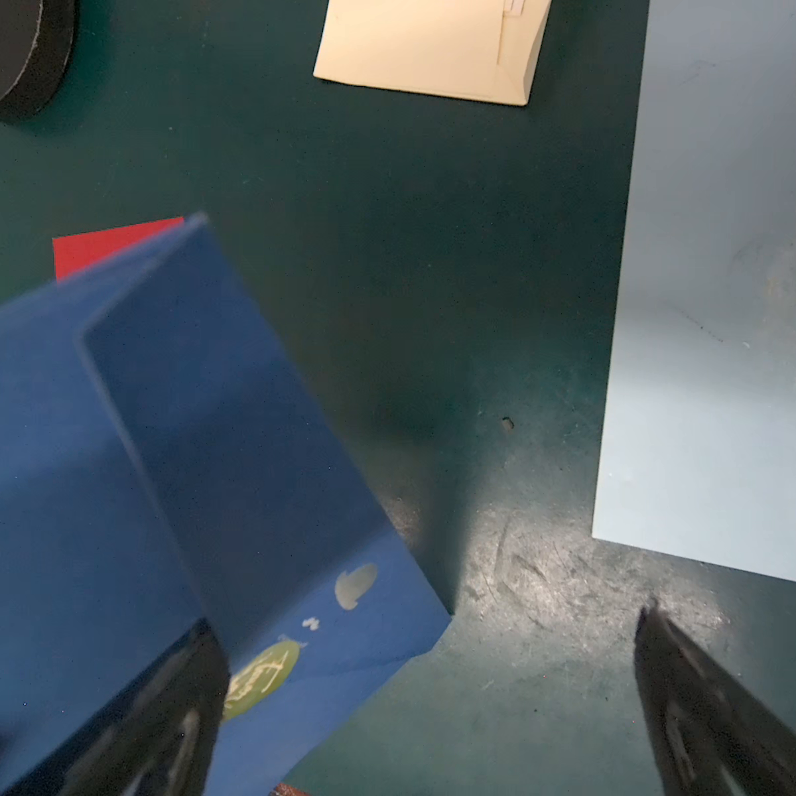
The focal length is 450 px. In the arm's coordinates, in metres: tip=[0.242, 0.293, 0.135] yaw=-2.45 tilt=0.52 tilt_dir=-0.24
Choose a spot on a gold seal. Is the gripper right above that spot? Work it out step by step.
Gold seal: pixel (266, 679)
Where the gripper would land: (509, 493)
Gap right in the picture ≈ -0.049 m
Gap up in the picture ≈ -0.023 m
Picture right, in the arm's axes = (cos(yaw), sin(yaw)) = (cos(-2.45), sin(-2.45)) = (-0.770, -0.638)
Picture up, in the arm's axes = (-sin(yaw), cos(yaw)) = (0.638, -0.770)
Move = gap right × picture right + gap up × picture up = -0.049 × (-0.770, -0.638) + (-0.023) × (0.638, -0.770) = (0.023, 0.049) m
Goal = tip + move = (0.242, 0.293) + (0.023, 0.049) = (0.265, 0.342) m
Distance to move = √(0.023² + 0.049²) = 0.054 m
Lined up (within 0.02 m)? 0.054 ≥ 0.02, so no
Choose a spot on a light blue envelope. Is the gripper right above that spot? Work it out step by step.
Light blue envelope: pixel (739, 311)
Where the gripper would land: (509, 493)
Gap right in the picture ≈ 0.089 m
Gap up in the picture ≈ 0.077 m
Picture right, in the arm's axes = (cos(yaw), sin(yaw)) = (cos(-2.45), sin(-2.45)) = (-0.770, -0.638)
Picture up, in the arm's axes = (-sin(yaw), cos(yaw)) = (0.638, -0.770)
Move = gap right × picture right + gap up × picture up = 0.089 × (-0.770, -0.638) + 0.077 × (0.638, -0.770) = (-0.019, -0.116) m
Goal = tip + move = (0.242, 0.293) + (-0.019, -0.116) = (0.223, 0.177) m
Distance to move = √((-0.019)² + (-0.116)²) = 0.118 m
Lined up (within 0.02 m)? 0.118 ≥ 0.02, so no
